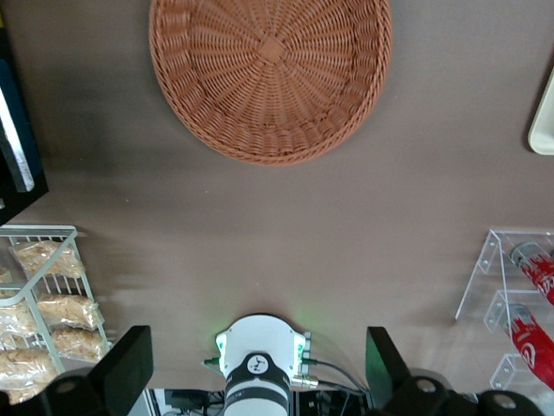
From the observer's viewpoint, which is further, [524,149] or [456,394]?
[524,149]

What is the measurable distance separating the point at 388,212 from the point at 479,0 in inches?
12.66

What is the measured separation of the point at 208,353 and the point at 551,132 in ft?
2.498

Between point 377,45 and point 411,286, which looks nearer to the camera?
point 377,45

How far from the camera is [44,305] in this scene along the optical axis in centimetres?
65.8

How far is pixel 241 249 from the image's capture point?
659 mm

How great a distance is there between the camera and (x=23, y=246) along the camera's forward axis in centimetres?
61.9

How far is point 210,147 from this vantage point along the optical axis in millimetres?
510

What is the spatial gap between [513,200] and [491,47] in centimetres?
25.8

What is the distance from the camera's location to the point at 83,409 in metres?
0.094

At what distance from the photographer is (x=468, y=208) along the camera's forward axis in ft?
1.998

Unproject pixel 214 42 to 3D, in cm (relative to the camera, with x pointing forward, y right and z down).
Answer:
(48.2, -8.1, -21.6)

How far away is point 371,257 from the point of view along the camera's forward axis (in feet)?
2.180

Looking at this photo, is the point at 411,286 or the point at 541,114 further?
the point at 411,286

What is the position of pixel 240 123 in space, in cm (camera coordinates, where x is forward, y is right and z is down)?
(52.9, -5.2, -12.1)

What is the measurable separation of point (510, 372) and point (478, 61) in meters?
0.714

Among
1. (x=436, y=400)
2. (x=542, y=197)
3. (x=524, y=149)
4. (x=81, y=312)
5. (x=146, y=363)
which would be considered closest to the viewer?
(x=436, y=400)

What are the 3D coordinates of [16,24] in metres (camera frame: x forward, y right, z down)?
(0.486, -0.336, -0.236)

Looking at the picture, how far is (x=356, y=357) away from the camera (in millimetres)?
804

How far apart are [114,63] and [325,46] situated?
0.287 metres

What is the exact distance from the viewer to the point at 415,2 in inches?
18.11

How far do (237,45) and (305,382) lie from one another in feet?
2.310

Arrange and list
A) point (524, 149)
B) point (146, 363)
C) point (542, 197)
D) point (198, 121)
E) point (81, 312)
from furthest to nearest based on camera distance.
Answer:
point (81, 312) → point (542, 197) → point (524, 149) → point (198, 121) → point (146, 363)
